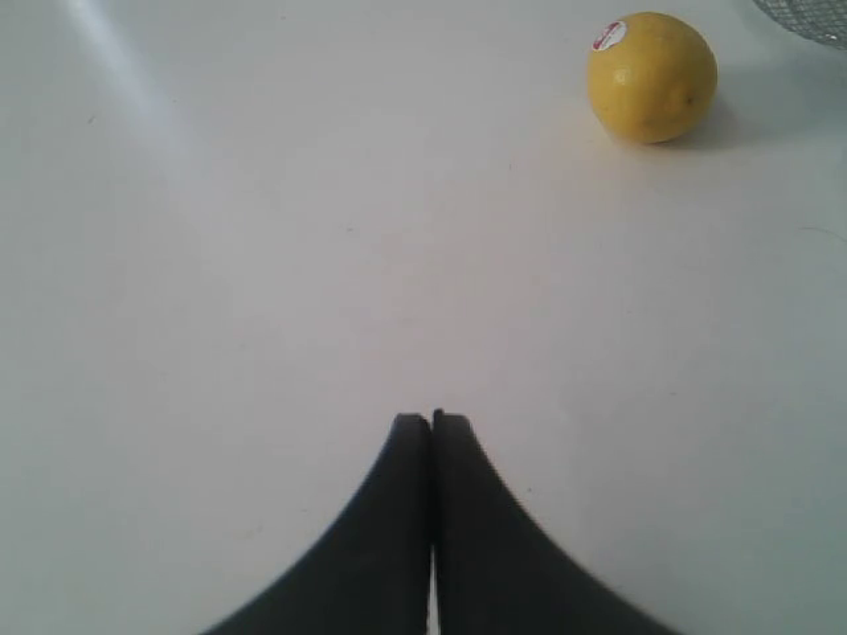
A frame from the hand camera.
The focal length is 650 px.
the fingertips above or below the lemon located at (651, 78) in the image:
below
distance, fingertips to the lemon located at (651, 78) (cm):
23
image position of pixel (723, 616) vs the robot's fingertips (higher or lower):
lower
